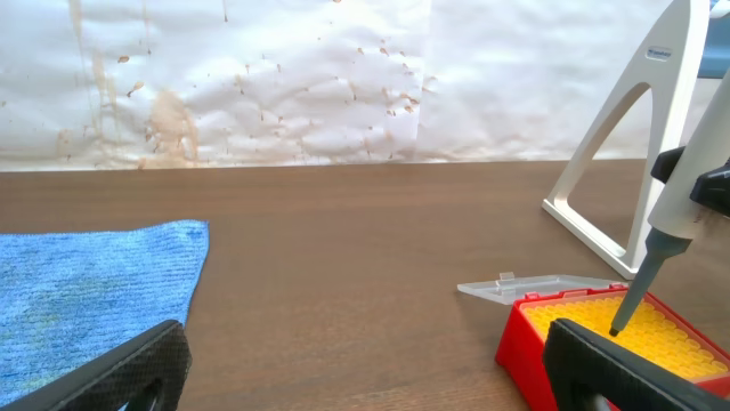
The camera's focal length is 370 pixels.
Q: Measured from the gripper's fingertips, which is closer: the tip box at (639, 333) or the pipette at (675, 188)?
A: The pipette.
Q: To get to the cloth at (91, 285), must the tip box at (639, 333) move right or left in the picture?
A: Left.
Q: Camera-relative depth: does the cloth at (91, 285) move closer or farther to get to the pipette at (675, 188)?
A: Closer.
